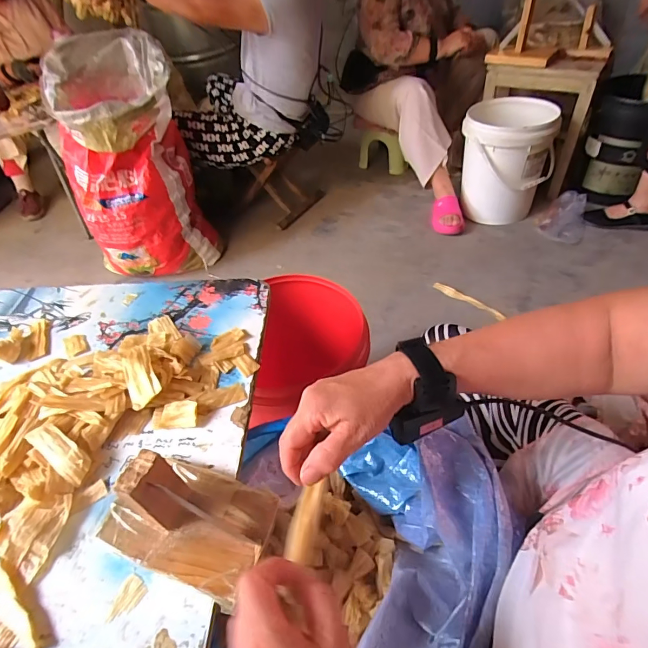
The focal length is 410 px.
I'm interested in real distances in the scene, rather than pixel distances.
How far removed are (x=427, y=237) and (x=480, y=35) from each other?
0.691 m

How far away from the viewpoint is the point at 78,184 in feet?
3.775

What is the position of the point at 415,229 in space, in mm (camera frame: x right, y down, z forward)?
(332, -346, 1487)

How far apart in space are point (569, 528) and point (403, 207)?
1.413 m

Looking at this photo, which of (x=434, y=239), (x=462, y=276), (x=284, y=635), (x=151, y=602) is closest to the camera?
(x=284, y=635)

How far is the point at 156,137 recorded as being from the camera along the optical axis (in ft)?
3.786

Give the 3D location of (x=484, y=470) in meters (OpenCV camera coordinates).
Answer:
(0.162, 0.148, 0.412)

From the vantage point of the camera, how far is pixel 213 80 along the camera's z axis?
149.5 cm

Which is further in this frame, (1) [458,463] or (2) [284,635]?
(1) [458,463]

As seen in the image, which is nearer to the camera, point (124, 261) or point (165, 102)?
point (165, 102)

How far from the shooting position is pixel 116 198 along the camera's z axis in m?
1.162

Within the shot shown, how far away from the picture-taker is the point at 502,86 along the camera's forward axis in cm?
135.3

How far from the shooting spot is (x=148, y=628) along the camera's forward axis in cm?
32.1

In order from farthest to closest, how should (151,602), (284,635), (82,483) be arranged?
(82,483)
(151,602)
(284,635)

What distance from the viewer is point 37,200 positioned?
170.1 cm

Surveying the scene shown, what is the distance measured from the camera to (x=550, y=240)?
1.347 m

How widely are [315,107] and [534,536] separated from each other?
1.306 metres

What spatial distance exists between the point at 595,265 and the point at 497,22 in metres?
1.167

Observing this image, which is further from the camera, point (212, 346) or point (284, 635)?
point (212, 346)

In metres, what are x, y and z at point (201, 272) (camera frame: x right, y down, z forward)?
(-0.423, -0.176, 1.410)

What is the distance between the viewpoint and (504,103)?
1.358 m

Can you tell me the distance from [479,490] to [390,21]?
143.3 cm

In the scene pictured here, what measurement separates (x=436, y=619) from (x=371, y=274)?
1047 millimetres
